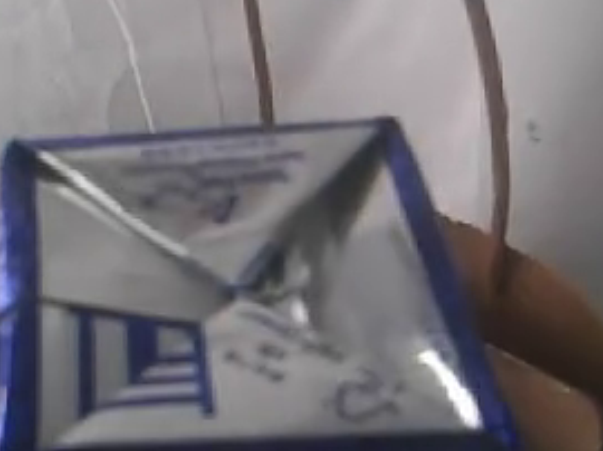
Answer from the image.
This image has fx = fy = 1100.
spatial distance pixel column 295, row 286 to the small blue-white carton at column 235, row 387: 1.2 cm.
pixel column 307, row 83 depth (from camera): 64.7 cm.
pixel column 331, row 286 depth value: 8.7 cm.
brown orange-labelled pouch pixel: Not in view.
